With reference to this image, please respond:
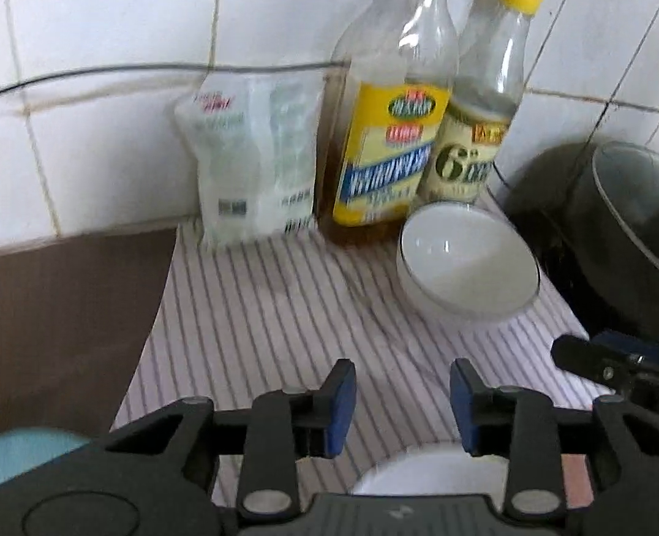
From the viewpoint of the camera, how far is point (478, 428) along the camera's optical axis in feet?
0.32

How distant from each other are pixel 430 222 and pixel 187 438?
1.071 ft

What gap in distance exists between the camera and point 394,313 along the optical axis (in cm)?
37.7

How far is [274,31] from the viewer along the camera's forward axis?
304 millimetres

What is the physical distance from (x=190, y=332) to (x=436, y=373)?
193 millimetres

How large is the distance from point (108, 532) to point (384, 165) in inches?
12.90

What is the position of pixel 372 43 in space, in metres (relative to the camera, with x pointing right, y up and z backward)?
(0.026, 0.161, -0.299)

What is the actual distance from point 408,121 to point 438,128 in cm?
3.6

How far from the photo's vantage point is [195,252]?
387 millimetres

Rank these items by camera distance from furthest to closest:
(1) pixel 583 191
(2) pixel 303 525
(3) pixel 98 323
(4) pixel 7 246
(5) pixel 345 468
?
(1) pixel 583 191
(4) pixel 7 246
(3) pixel 98 323
(5) pixel 345 468
(2) pixel 303 525

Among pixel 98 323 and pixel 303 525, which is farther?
pixel 98 323

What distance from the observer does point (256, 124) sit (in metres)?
0.34

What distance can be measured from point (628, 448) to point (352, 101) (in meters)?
0.30

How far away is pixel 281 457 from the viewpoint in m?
0.07

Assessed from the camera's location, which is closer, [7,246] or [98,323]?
[98,323]

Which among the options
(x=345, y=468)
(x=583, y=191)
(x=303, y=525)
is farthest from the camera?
(x=583, y=191)

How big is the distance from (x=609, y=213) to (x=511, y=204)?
20.8 centimetres

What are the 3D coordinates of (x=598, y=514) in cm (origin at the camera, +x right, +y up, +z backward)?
(3.6, -3.5, -4.9)

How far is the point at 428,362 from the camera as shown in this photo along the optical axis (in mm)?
350

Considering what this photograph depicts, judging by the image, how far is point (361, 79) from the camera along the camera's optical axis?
0.31 m

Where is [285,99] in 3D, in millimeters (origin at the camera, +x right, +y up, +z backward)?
(-38, 131, -341)

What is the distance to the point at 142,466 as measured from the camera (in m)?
0.07

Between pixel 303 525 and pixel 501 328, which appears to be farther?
pixel 501 328
